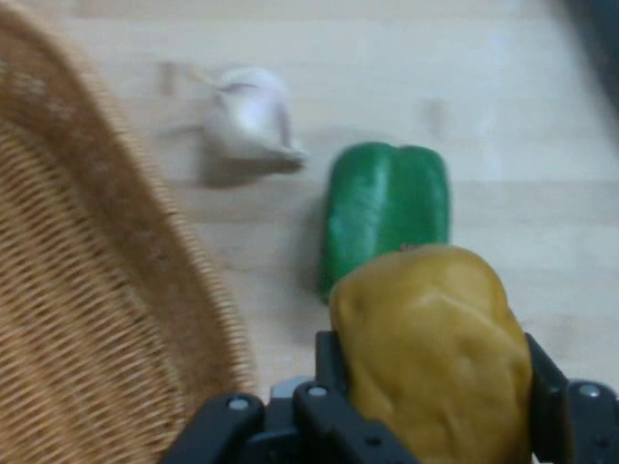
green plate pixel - Not found
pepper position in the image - (383, 206)
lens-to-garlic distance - 33.5 centimeters
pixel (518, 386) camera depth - 14.9 centimeters
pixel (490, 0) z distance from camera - 38.8 centimeters
